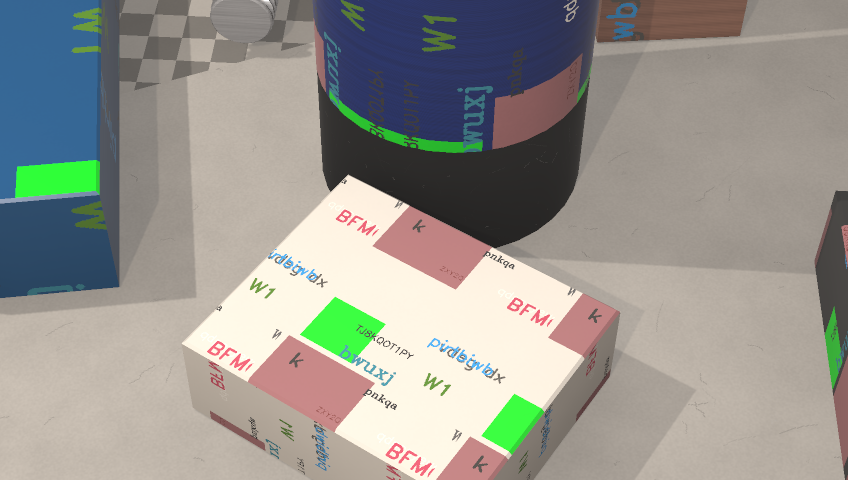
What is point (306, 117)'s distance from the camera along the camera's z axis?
46.8 centimetres

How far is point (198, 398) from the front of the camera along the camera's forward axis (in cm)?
39.1

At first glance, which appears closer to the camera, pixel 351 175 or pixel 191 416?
pixel 191 416

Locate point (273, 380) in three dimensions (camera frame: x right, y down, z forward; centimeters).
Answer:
(-3.6, 3.3, 36.8)

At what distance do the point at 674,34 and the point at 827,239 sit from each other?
0.103m

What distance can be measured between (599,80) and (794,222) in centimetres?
7.8

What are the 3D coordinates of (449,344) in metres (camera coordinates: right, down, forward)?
(0.006, 0.025, 0.376)

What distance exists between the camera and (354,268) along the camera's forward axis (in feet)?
1.285

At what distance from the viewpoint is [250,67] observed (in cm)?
48.3

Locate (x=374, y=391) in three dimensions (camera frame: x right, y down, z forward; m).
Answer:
(-0.012, 0.036, 0.366)

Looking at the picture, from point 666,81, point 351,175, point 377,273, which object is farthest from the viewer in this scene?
point 666,81

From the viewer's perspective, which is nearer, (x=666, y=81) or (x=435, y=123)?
(x=435, y=123)

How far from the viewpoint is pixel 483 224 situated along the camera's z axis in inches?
16.75

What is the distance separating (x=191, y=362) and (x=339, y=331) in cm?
3.7

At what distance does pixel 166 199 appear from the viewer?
17.54 inches

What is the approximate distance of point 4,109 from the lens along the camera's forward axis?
1.359 feet

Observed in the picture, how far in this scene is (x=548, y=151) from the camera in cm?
41.7

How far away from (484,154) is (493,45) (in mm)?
38

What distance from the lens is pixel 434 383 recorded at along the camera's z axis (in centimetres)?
36.8

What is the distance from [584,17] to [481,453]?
115 mm

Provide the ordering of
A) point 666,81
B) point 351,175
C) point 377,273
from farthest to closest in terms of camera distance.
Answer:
point 666,81 > point 351,175 > point 377,273

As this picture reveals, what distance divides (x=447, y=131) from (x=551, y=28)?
39 millimetres
